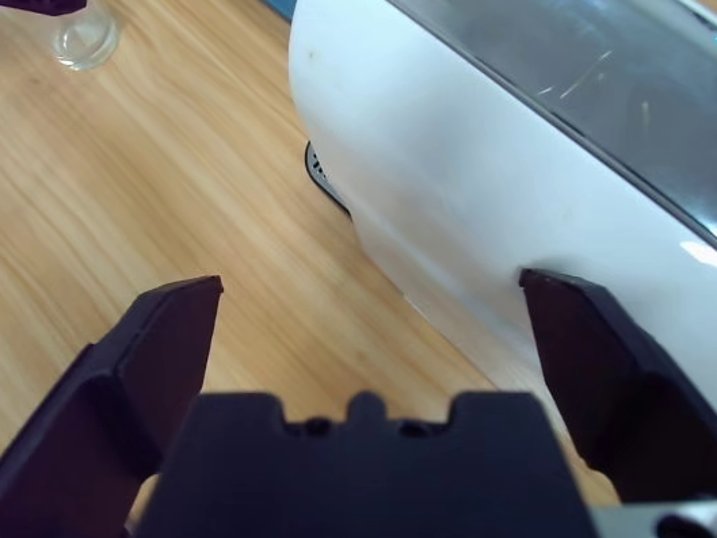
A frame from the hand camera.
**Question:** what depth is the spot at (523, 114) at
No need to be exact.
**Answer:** approx. 0.10 m

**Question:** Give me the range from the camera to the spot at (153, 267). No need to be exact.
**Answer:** approx. 0.34 m

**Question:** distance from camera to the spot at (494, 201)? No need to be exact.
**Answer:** approx. 0.12 m

